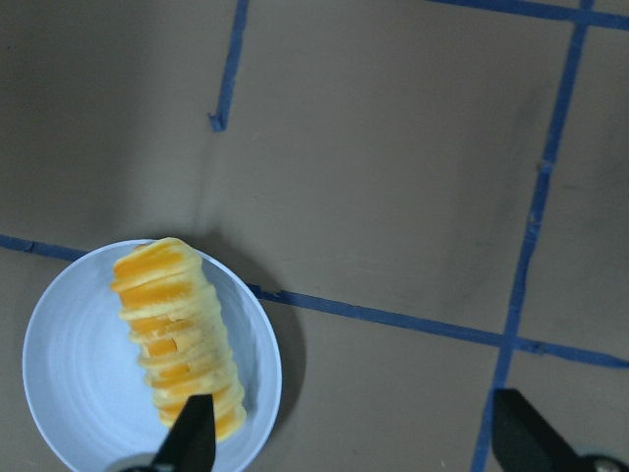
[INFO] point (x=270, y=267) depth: 0.351 m
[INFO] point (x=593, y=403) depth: 0.335 m
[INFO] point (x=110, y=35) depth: 0.351 m
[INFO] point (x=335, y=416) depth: 0.353 m
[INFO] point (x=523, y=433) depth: 0.122 m
